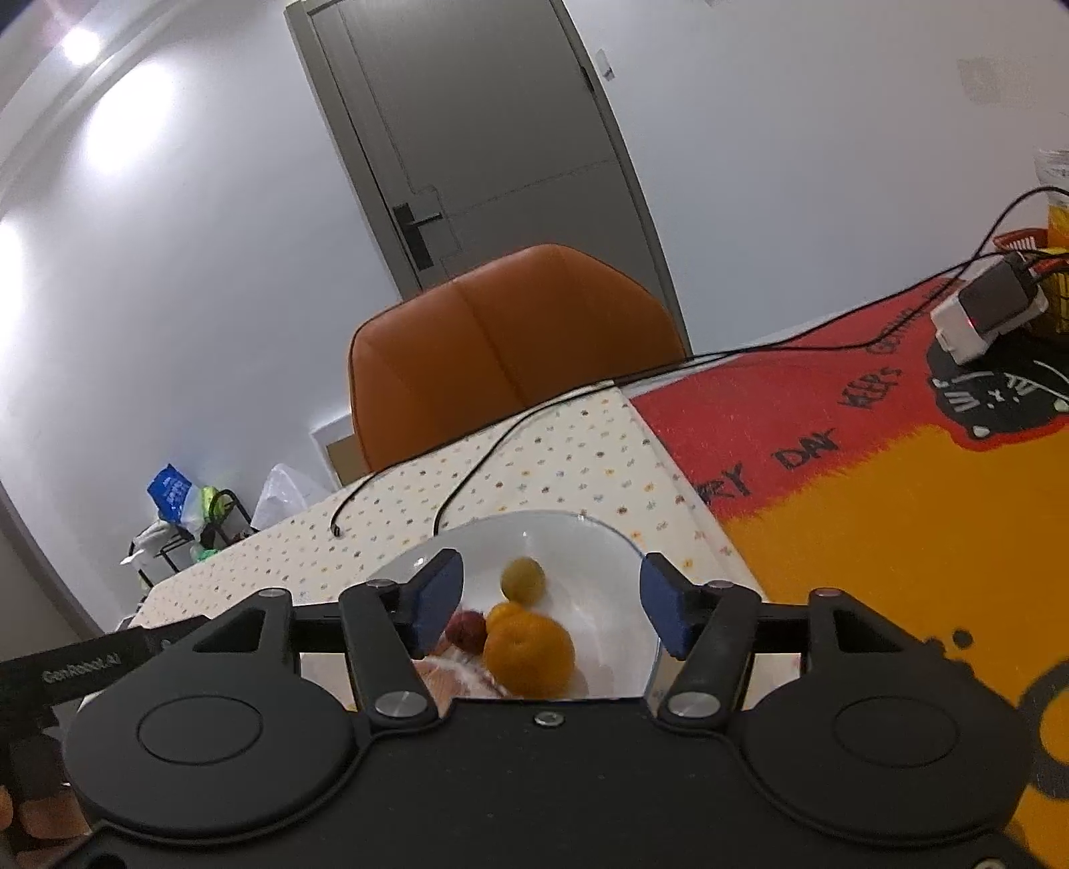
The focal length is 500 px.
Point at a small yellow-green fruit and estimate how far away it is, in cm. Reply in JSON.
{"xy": [522, 579], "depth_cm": 27.0}
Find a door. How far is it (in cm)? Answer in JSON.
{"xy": [482, 154], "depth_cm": 140.3}
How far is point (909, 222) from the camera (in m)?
0.53
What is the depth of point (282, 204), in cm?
135.9
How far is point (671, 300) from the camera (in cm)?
167.5
